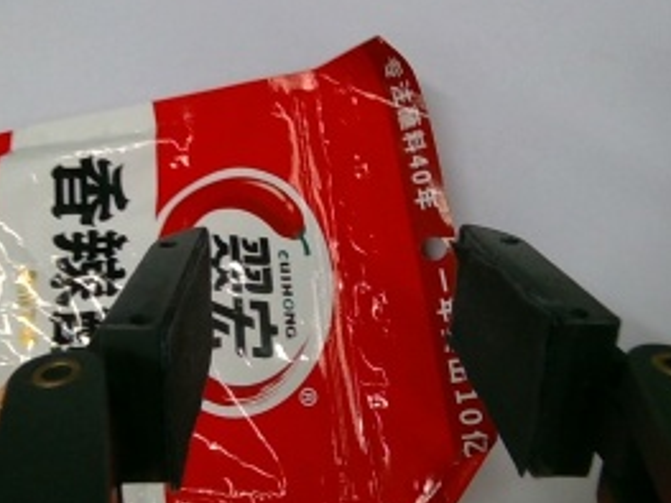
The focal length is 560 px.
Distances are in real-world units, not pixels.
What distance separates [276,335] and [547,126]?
12.2 cm

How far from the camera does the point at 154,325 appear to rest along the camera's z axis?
0.221ft

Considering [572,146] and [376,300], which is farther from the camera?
[572,146]

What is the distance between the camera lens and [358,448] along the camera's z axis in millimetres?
166

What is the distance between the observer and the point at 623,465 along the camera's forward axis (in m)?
0.069

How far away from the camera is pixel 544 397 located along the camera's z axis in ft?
0.252

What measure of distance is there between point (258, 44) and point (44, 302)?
130 mm

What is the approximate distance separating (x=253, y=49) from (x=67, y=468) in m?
0.201

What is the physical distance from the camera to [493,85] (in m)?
0.211

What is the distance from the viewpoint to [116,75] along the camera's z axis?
0.730 feet

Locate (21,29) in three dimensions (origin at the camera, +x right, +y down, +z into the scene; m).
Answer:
(-0.141, -0.100, 0.233)

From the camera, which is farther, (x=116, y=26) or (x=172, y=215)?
(x=116, y=26)

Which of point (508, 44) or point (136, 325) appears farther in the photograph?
point (508, 44)

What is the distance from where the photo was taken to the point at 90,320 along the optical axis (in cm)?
18.4

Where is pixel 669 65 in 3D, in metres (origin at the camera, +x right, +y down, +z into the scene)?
(0.121, -0.068, 0.210)

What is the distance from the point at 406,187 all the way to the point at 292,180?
0.040m

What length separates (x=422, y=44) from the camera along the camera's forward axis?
0.219 meters

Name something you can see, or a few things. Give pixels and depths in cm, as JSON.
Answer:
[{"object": "packet", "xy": [274, 297], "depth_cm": 18.3}]
